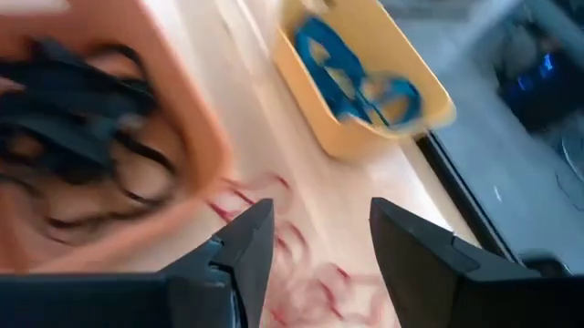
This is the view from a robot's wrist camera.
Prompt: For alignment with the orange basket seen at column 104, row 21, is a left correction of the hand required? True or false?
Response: true

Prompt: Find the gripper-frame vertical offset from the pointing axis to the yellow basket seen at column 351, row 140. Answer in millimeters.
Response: 23 millimeters down

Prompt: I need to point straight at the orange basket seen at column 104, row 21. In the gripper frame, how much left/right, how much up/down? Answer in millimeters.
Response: 166 millimeters to the left, 80 millimeters up

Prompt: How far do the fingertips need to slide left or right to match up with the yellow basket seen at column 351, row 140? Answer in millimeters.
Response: 47 millimeters to the right

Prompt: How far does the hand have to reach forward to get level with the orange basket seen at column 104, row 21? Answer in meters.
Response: 0.17 meters

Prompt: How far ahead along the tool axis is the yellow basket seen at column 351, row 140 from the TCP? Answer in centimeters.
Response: 18 centimeters

